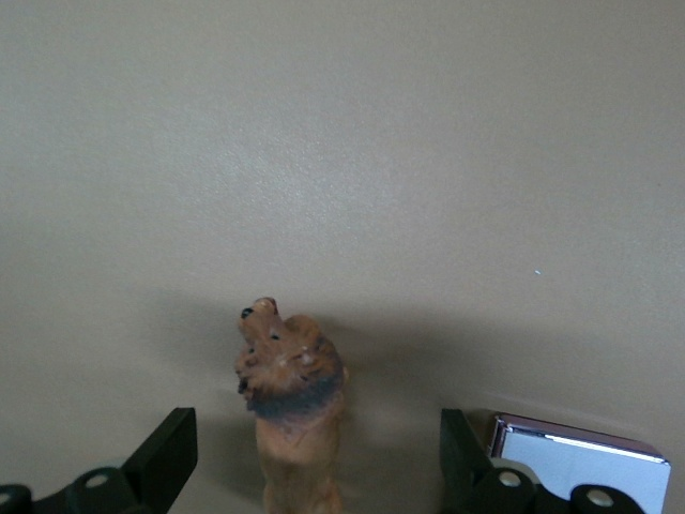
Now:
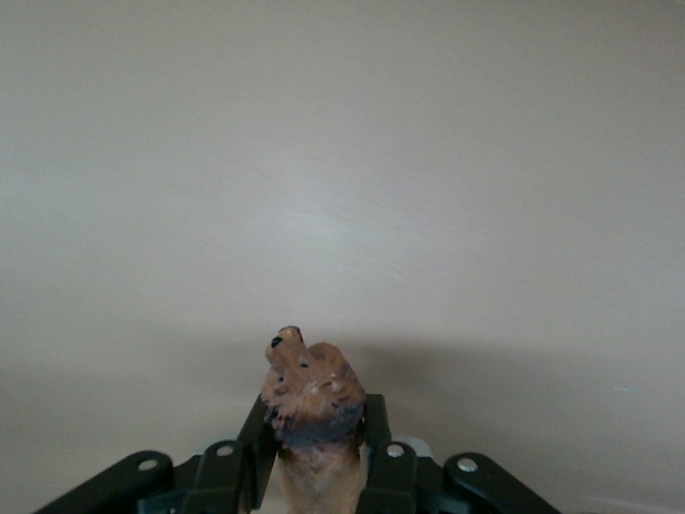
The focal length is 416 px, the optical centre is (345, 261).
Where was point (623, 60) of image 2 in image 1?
out of view
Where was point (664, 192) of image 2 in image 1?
[617, 43]
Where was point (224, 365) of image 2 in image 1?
[73, 217]
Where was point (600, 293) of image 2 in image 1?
[528, 161]
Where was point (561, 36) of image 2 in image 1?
out of view
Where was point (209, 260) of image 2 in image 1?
[60, 87]
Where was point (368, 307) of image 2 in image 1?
[250, 158]
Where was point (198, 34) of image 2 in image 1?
out of view
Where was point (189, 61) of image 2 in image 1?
out of view
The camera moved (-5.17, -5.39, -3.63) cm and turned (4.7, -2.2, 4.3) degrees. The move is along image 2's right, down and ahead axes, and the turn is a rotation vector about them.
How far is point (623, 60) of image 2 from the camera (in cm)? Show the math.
Same point in image 1: out of view, so can't triangulate
Estimated depth: about 23.0 cm
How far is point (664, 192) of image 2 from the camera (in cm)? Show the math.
Same point in image 1: (617, 43)
Lens distortion: small
With the camera's turn undone = (617, 43) rotated by (-4.7, 2.2, -4.3) degrees = (613, 60)
Parallax in y = 60 - 192 = -132 px
Pixels from centre = 60 - 261 = -201 px
Depth = (focal length * move down - pixels from centre * move ahead) / parallax = (416 * (-5.39) - (-201) * (-3.63)) / (-132) = (-2242.24 - 729.63) / (-132) = -2971.87 / (-132) = 22.5 cm
